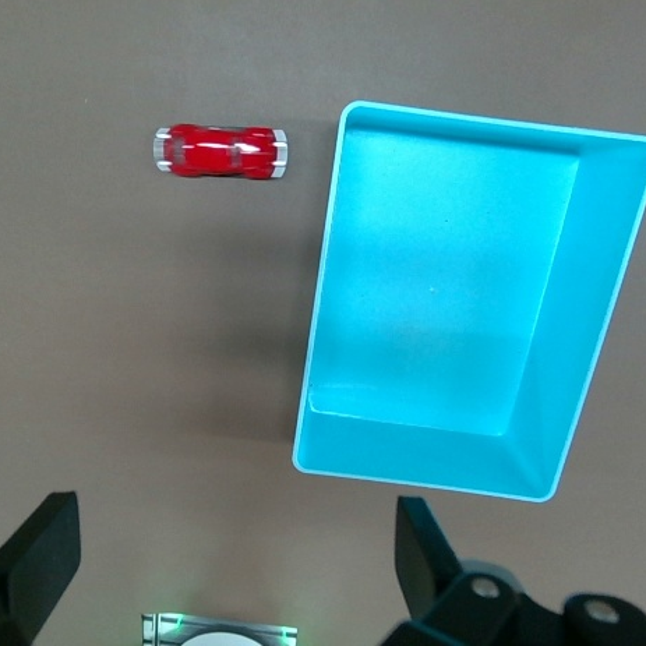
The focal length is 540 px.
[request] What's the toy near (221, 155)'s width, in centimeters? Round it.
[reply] about 4 cm
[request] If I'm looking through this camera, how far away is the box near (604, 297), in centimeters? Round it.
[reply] about 44 cm
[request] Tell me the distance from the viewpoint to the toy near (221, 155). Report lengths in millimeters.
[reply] about 457 mm
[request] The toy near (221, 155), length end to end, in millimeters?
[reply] about 116 mm
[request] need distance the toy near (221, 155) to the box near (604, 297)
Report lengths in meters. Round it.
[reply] about 0.34 m
